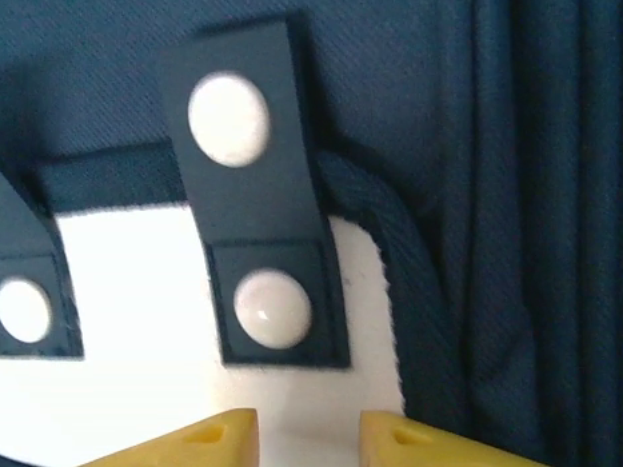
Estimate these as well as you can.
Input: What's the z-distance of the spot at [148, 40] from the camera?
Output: Approximately 9.8 centimetres
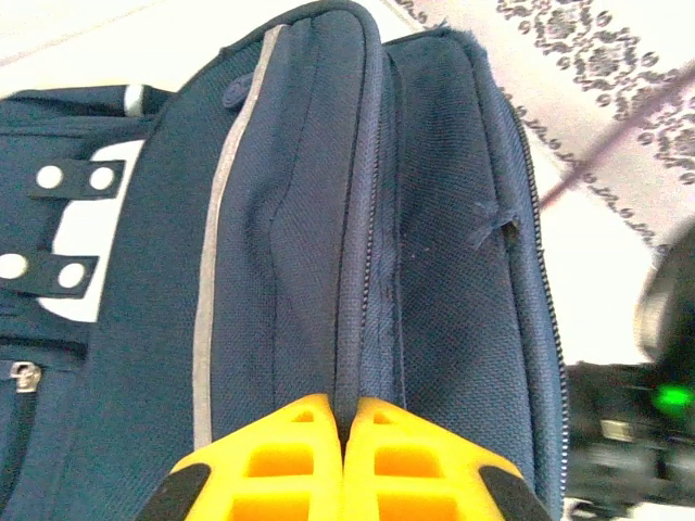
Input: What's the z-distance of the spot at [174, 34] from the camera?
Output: Approximately 42.2 centimetres
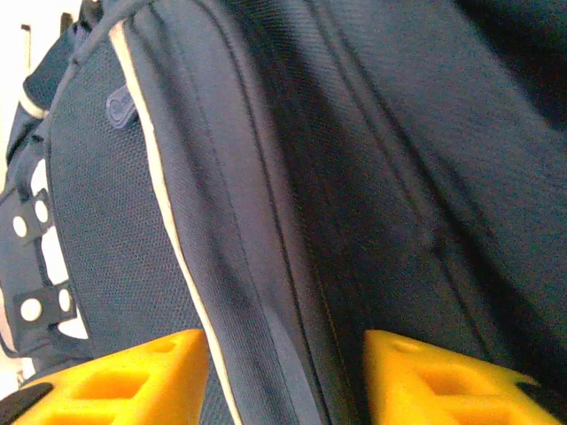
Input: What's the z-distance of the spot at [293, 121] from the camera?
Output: Approximately 8.8 centimetres
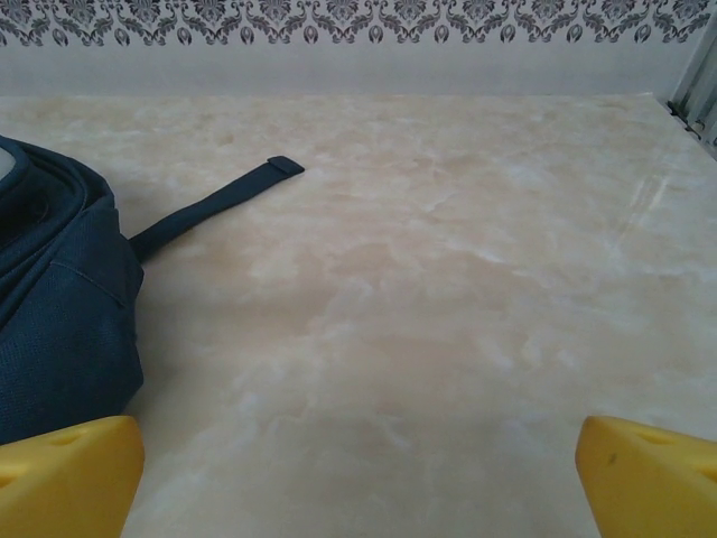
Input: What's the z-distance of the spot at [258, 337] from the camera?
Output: Approximately 21.7 centimetres
